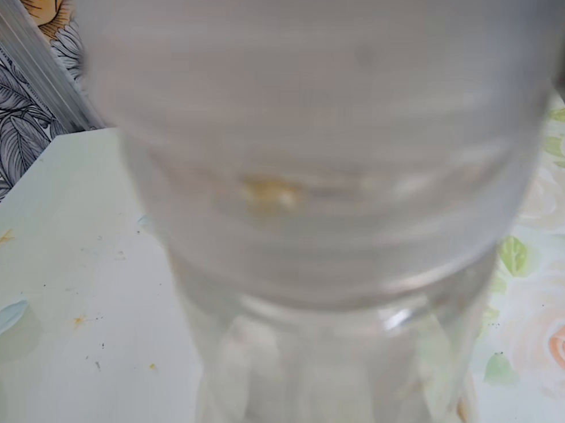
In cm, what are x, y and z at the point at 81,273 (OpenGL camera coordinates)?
(-20.2, -6.2, -43.3)

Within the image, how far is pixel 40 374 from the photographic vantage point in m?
0.360

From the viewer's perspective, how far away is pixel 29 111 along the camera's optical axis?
65.4cm

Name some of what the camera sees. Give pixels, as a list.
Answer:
- clear bottle [328, 323]

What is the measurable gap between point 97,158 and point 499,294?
53.9 cm

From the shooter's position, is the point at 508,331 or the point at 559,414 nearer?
the point at 559,414

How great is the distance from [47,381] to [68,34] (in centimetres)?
47.6

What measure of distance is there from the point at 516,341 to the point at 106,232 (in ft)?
1.394

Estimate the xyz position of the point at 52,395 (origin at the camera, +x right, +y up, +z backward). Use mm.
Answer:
(-184, -143, -340)

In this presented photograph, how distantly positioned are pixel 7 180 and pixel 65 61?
0.190 meters

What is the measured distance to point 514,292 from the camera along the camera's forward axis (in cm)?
27.0

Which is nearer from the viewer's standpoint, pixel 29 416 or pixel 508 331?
pixel 508 331

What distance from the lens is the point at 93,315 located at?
0.388 metres

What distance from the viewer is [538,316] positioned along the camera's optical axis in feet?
0.828

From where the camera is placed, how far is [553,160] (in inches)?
13.60

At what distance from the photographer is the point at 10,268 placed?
0.473 metres

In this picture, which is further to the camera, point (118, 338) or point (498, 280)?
point (118, 338)

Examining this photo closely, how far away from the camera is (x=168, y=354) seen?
33.1 cm
